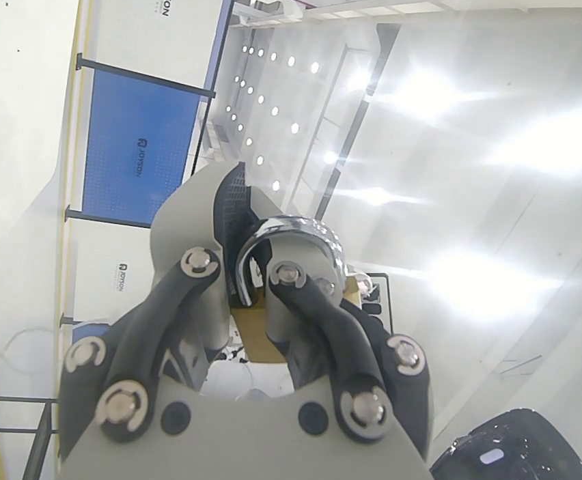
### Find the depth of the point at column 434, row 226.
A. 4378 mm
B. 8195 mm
A

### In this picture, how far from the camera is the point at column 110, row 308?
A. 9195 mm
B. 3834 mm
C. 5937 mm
B

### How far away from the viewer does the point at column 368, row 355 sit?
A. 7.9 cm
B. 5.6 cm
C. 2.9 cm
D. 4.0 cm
A

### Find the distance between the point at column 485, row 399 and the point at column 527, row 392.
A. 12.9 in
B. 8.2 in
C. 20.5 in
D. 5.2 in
C

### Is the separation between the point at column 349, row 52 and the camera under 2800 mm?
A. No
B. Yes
A

